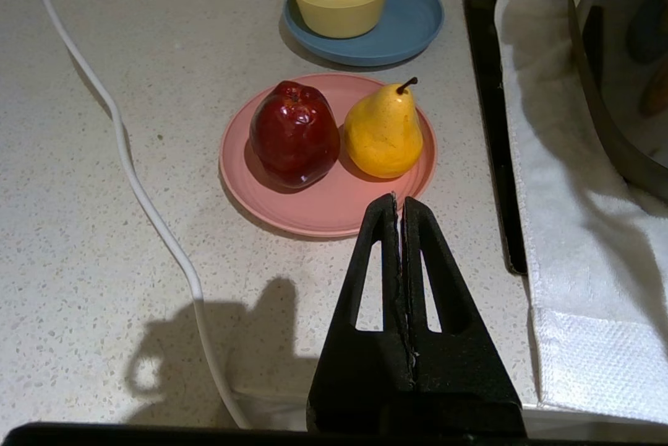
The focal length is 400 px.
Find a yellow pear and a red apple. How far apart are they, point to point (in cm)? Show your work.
Yellow pear: pixel (382, 132), depth ≈ 31.5 cm
Red apple: pixel (294, 137), depth ≈ 28.8 cm
Gap across the image ≈ 6.6 cm
Depth gap = 31.5 - 28.8 = 2.7 cm
Total distance = √(gap across the image² + depth gap²) = √(6.6² + 2.7²) = 7.1 cm
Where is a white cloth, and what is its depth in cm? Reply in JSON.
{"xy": [638, 262], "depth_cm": 31.4}
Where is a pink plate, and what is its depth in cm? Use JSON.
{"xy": [319, 211], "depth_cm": 33.2}
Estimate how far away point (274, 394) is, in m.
0.26
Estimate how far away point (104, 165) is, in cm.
35.5
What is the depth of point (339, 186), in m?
0.35
